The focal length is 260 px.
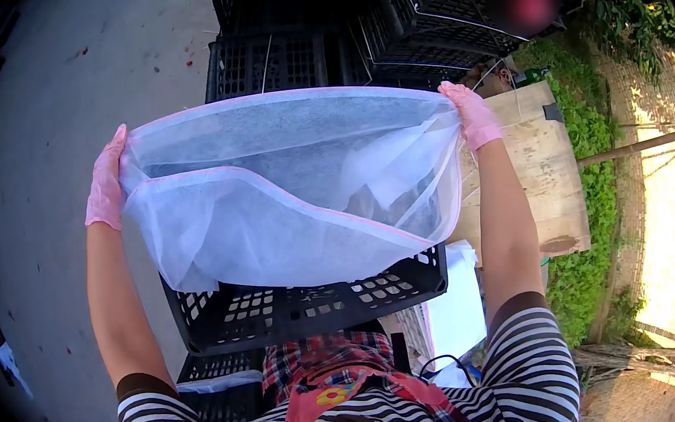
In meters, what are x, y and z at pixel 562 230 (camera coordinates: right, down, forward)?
(0.975, 0.072, 0.804)

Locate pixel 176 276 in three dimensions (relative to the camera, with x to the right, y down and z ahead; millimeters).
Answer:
(-243, 96, 327)

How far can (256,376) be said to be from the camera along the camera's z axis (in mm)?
645

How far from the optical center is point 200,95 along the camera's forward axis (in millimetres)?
1074

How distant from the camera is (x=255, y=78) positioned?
0.83 m

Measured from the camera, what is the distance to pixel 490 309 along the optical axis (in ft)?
0.80

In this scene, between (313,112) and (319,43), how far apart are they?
0.73 meters

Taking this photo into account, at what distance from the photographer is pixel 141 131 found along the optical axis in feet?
1.00

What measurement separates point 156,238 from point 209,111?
198 mm

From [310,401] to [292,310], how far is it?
21.4 cm

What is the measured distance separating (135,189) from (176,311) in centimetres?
19.7

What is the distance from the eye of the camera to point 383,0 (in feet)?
1.97

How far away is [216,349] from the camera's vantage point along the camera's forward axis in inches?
13.39

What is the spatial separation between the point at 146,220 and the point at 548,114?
138.0 cm

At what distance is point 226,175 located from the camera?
353 mm

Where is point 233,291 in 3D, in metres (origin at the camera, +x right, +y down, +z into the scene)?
(-0.263, 0.200, 0.599)

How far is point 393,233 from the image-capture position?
363mm

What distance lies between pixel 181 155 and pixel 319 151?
228mm
